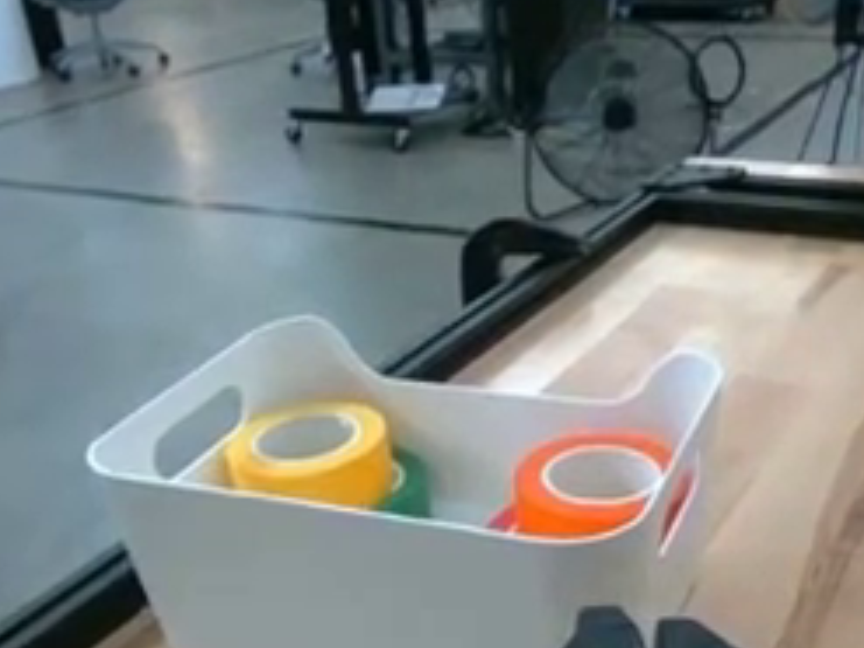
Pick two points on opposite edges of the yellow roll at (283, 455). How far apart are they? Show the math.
Actual size ~ 6.3 cm
Edges: (225, 455), (390, 455)
Size in pixels = 390 - 225 = 165 px
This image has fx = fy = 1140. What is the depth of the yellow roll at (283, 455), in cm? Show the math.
Distance from the camera = focal length * actual size / size in pixels = 1140 * 6.3 / 165 = 43.5 cm
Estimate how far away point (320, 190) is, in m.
3.882
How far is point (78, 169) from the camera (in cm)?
428.0
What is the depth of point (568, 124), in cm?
348.5
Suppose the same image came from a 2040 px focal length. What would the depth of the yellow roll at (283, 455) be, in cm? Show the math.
Distance from the camera = focal length * actual size / size in pixels = 2040 * 6.3 / 165 = 77.9 cm
